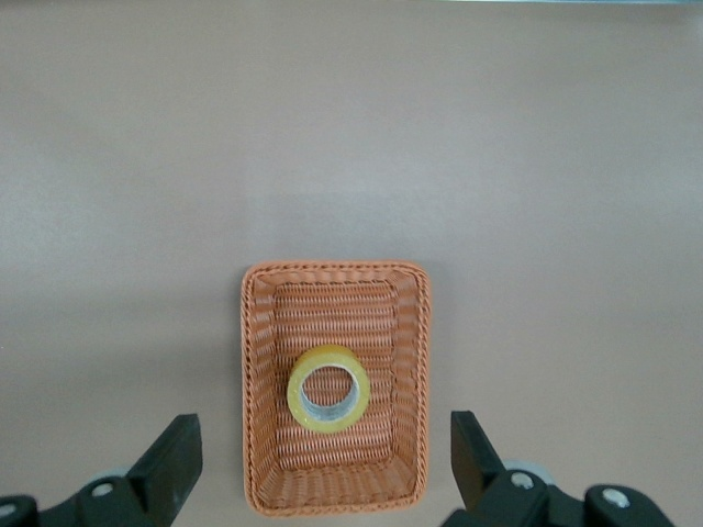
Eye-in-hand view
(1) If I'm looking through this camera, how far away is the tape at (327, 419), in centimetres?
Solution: ~57.6 cm
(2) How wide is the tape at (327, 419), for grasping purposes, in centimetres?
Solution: ~10.8 cm
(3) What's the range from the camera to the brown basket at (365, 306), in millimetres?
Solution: ~606 mm
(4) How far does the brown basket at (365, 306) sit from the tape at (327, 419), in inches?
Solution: ~6.4 in
